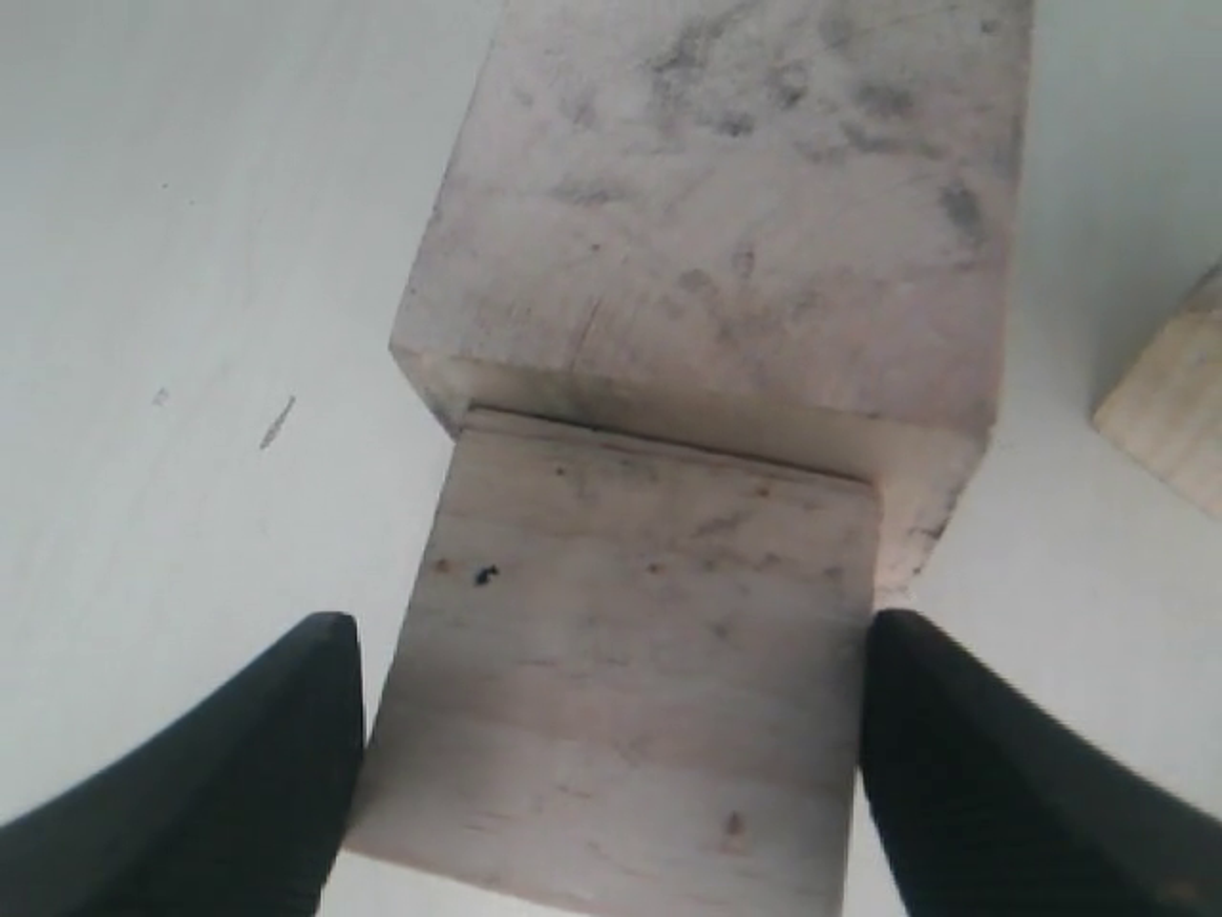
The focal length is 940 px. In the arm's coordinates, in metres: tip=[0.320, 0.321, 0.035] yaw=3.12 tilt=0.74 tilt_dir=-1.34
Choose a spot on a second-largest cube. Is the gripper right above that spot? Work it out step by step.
Second-largest cube: at (631, 707)
Spot straight below the gripper: (620, 686)
Error right in the image ≈ 0.002 m
Error up in the image ≈ -0.003 m
Image right, in the arm's axes = (cos(yaw), sin(yaw)) = (cos(3.12), sin(3.12)) = (-1.000, 0.022)
Image up, in the arm's axes = (-sin(yaw), cos(yaw)) = (-0.022, -1.000)
Move = error right × image right + error up × image up = 0.002 × (-1.000, 0.022) + (-0.003) × (-0.022, -1.000) = (-0.002, 0.003) m
Target = tip + move = (0.320, 0.321) + (-0.002, 0.003) = (0.318, 0.324) m
Length of the move = √((-0.002)² + 0.003²) = 0.004 m
Lined up (within 0.02 m)? 0.004 < 0.02, so yes
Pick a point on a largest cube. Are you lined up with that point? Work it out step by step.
Largest cube: at (745, 209)
Spot straight below the gripper: (620, 686)
Error right in the image ≈ 0.019 m
Error up in the image ≈ 0.056 m
Image right, in the arm's axes = (cos(yaw), sin(yaw)) = (cos(3.12), sin(3.12)) = (-1.000, 0.022)
Image up, in the arm's axes = (-sin(yaw), cos(yaw)) = (-0.022, -1.000)
Move = error right × image right + error up × image up = 0.019 × (-1.000, 0.022) + 0.056 × (-0.022, -1.000) = (-0.020, -0.056) m
Target = tip + move = (0.320, 0.321) + (-0.020, -0.056) = (0.300, 0.265) m
Length of the move = √((-0.020)² + (-0.056)²) = 0.059 m
Lined up (within 0.02 m)? 0.059 ≥ 0.02, so no
